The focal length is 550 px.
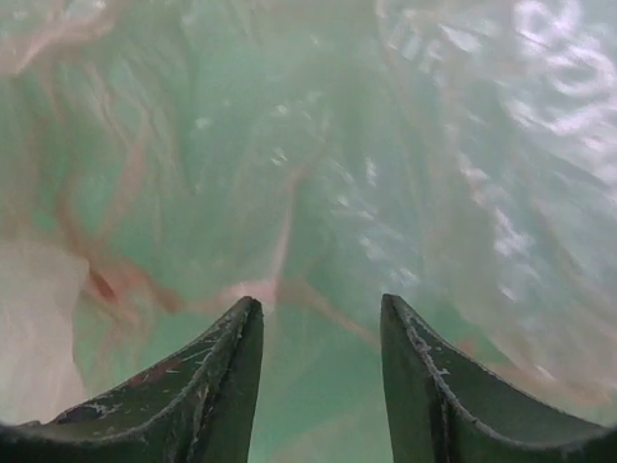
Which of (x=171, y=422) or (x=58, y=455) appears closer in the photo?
(x=58, y=455)

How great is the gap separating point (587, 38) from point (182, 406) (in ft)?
0.522

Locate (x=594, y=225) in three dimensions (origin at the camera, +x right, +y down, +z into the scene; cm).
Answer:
(8.5, -0.2, 16.0)

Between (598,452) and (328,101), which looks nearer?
(598,452)

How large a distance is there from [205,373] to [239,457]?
0.030 metres

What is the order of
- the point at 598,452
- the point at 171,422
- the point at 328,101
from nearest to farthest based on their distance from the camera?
the point at 598,452 → the point at 171,422 → the point at 328,101

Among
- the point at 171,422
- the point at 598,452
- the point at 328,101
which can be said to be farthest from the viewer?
the point at 328,101

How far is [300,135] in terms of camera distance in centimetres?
17.8

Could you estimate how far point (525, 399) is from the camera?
0.267 ft

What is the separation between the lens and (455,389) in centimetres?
8.4

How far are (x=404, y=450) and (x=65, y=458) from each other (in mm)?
75

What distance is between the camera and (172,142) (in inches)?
7.32

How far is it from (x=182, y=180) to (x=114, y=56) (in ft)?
0.155

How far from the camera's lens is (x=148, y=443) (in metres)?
0.060

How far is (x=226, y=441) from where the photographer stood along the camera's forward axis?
0.318ft

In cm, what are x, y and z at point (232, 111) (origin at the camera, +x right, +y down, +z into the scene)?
(-2.5, -3.9, 18.3)

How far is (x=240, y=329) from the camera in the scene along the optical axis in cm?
11.8

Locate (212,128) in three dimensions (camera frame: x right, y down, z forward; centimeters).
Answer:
(-3.2, -3.4, 18.4)

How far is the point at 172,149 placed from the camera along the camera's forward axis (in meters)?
0.186

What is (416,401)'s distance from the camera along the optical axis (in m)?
0.092

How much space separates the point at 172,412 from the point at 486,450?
42 millimetres

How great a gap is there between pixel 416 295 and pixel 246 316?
0.223 ft
